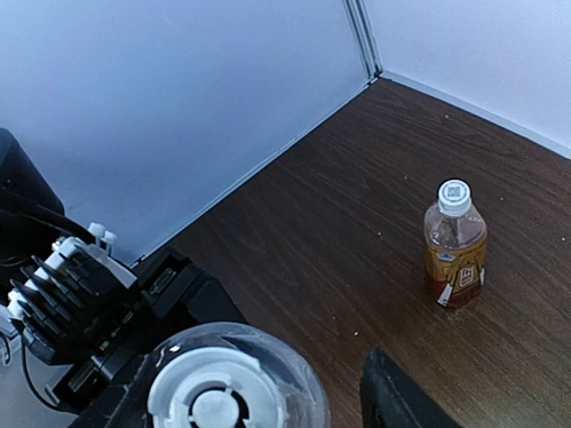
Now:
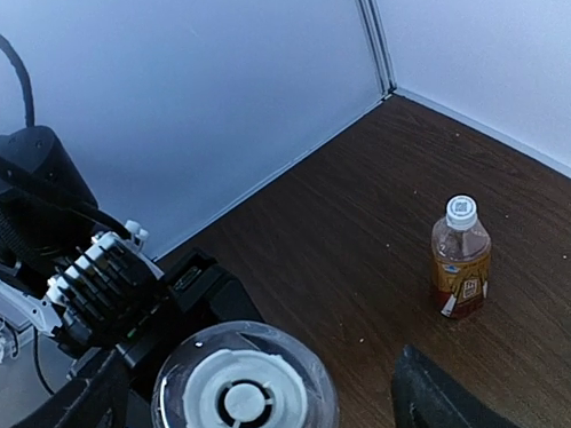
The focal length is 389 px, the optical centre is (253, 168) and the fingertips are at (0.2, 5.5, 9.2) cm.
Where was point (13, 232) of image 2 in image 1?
out of view
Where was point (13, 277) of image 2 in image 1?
out of view
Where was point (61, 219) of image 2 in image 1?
[24, 225]
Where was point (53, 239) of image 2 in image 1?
[20, 248]
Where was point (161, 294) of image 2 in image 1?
[131, 302]
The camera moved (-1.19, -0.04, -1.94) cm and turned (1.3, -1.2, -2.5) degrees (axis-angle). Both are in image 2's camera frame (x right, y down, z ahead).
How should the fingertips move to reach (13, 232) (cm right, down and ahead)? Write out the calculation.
Match in image 1: out of view, so can't triangulate
Estimated depth ≈ 18.1 cm
Right of the camera ≈ -13.0 cm
Down from the camera ≈ 3.5 cm
From the fingertips = (right, down, depth) - fingertips = (-13.0, 3.5, 18.1) - (0.2, 5.5, 9.2) = (-13.2, -2.0, 8.9) cm
Is that point where the fingertips would close? no
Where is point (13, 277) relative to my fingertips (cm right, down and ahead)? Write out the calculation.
Match in image 1: out of view, so can't triangulate
Estimated depth ≈ 22.9 cm
Right of the camera ≈ -16.9 cm
Down from the camera ≈ 7.6 cm
From the fingertips = (right, down, depth) - fingertips = (-16.9, 7.6, 22.9) - (0.2, 5.5, 9.2) = (-17.1, 2.1, 13.7) cm
Is that point where the fingertips would close? no
